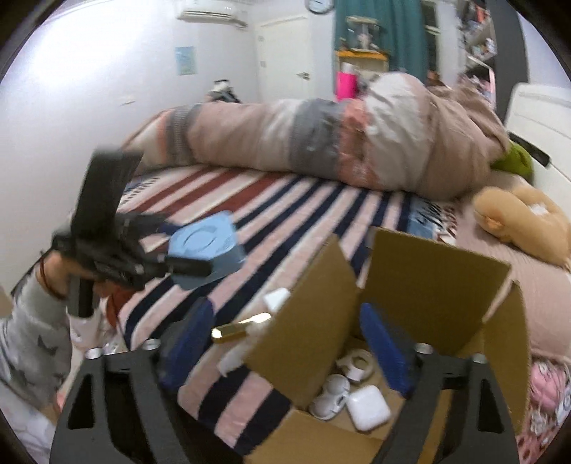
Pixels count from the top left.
Query: What's the extra depth of pixel (119, 141) beyond pixel (300, 318)?
Result: 144.1 cm
Query: Is pixel (252, 218) located more distant from the camera compared to pixel (147, 183)? Return a boolean.
Result: False
Query: Camera distance of pixel (402, 93)?
Result: 39.4 cm
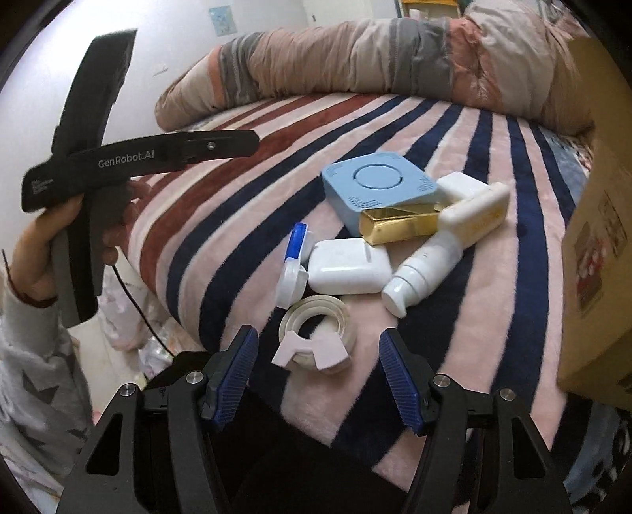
Query: What's the extra depth of pixel (359, 104) beyond pixel (378, 221)?
Result: 29.8 cm
Query: Is pixel (202, 172) located more distant from the camera compared to pixel (431, 358)? Return a boolean.
Result: True
Query: Camera distance of pixel (384, 357)?
Result: 9.9 cm
